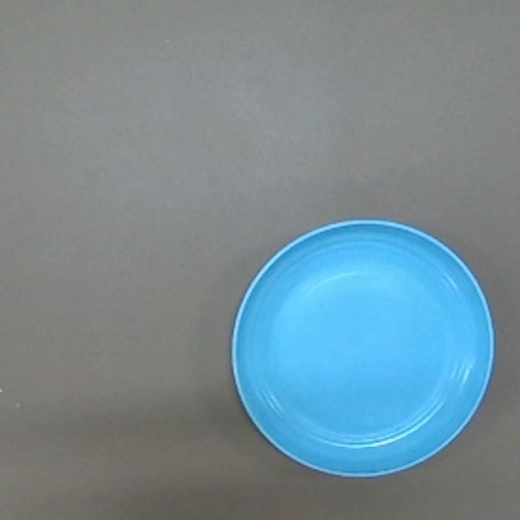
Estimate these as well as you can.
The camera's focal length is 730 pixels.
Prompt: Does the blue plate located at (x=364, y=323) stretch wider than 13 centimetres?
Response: yes

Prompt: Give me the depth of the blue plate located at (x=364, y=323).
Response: approximately 56.5 centimetres

